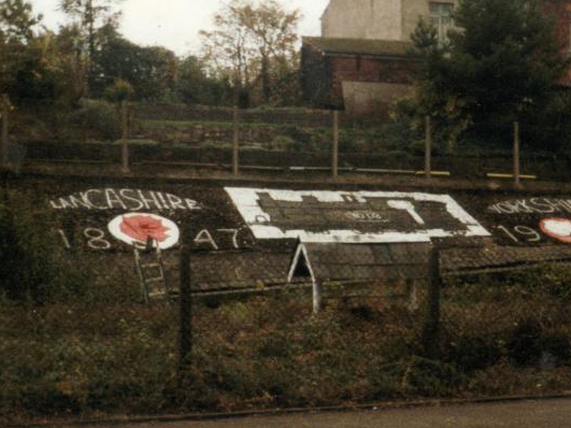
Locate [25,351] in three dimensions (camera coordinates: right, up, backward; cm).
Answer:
(-275, -146, -985)

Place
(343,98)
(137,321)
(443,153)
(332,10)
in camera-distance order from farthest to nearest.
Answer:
(332,10)
(343,98)
(443,153)
(137,321)

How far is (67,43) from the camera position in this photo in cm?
4328

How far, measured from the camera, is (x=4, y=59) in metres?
26.5

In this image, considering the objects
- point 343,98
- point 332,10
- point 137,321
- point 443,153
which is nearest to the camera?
point 137,321

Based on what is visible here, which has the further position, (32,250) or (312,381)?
(32,250)

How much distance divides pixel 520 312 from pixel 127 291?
23.3ft

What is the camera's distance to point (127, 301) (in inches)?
575

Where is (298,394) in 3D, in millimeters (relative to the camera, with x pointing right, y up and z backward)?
(139, -1911, -9517)

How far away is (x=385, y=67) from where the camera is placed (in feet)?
129

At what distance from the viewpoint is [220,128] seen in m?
32.0

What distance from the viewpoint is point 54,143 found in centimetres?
2349

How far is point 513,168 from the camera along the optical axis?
1056 inches

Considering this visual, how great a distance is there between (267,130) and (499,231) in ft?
39.5

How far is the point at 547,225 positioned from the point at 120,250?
11.2 metres

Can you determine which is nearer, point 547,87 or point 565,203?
point 565,203

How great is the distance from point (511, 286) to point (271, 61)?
37.4m

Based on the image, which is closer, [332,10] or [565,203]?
[565,203]

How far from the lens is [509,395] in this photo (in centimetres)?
994

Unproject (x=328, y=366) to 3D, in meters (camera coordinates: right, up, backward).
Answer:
(0.49, -1.74, -10.22)

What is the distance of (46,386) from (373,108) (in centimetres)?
3115

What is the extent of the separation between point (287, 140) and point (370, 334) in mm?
20618

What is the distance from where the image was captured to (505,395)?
32.6 feet
